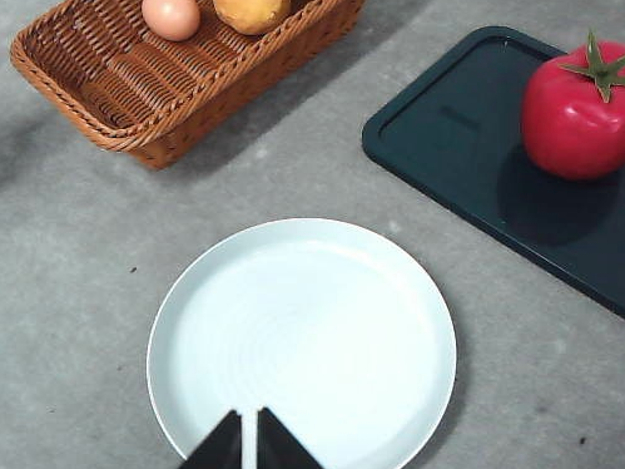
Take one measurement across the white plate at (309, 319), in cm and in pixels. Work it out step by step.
Actual span ≈ 18.5 cm
Opposite edges: (146, 362), (454, 351)
Apparent span = √((454 - 146)² + (362 - 351)²) = 308 px
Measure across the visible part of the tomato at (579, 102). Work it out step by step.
Actual span ≈ 7.9 cm
Opposite edges: (579, 48), (579, 178)
Apparent span = 178 - 48 = 130 px
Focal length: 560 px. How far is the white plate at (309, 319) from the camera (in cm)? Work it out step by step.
Depth = focal length × actual span / apparent span = 560 × 18.5 / 308 = 33.6 cm
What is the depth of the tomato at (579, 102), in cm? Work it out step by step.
Depth = focal length × actual span / apparent span = 560 × 7.9 / 130 = 34.0 cm
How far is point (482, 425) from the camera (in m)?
0.316
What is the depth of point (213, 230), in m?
0.419
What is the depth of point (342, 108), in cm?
45.4
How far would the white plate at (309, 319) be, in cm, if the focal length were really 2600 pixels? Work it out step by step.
Depth = focal length × actual span / apparent span = 2600 × 18.5 / 308 = 156.2 cm
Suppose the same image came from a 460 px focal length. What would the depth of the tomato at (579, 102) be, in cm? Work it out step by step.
Depth = focal length × actual span / apparent span = 460 × 7.9 / 130 = 28.0 cm
